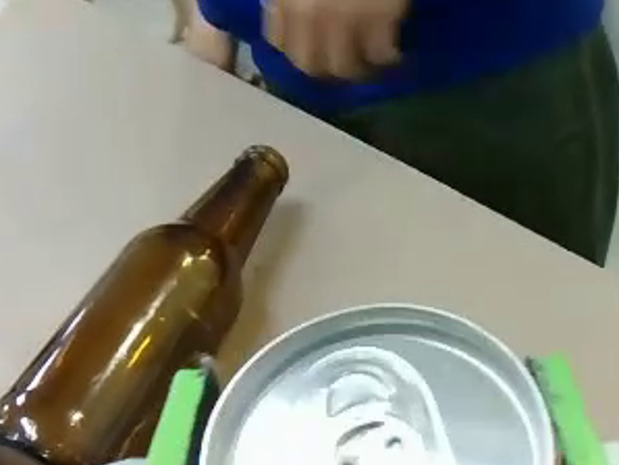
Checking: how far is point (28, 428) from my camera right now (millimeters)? 228
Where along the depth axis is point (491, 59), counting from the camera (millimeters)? 480
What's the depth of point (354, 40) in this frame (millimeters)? 377
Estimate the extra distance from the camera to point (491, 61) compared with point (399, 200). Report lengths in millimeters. 123
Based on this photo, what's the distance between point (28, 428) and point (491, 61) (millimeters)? 376
